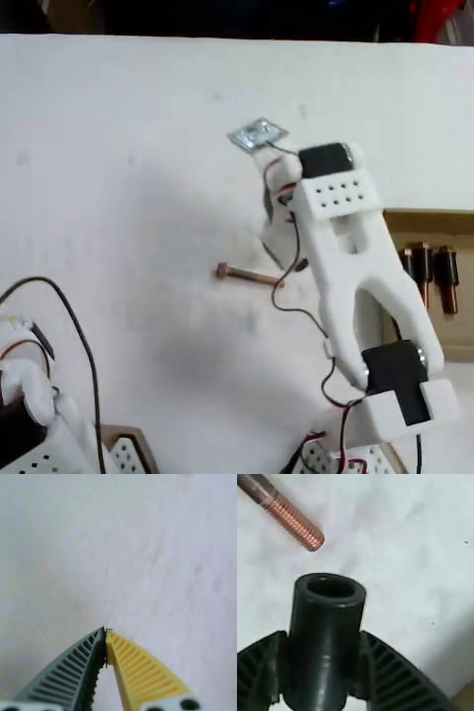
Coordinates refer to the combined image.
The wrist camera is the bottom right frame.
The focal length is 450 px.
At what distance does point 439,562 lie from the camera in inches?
7.77

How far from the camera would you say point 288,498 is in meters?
0.18

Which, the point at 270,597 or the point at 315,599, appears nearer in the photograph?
the point at 315,599

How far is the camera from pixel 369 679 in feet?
0.36

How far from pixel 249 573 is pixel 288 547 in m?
0.02

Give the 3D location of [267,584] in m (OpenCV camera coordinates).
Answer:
(-0.040, -0.004, 0.200)

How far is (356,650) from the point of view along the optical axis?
12.8 cm

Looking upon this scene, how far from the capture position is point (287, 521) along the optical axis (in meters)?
0.17

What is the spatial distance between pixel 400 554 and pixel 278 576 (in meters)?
0.06

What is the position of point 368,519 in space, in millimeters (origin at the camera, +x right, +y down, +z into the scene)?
(5, -31, 187)

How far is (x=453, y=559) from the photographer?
0.20 metres

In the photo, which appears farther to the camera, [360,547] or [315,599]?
[360,547]

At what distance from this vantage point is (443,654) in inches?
8.62

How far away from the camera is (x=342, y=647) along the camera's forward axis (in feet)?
0.41

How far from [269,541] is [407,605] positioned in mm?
68

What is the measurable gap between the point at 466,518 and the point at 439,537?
0.01m

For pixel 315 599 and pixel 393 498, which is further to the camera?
pixel 393 498
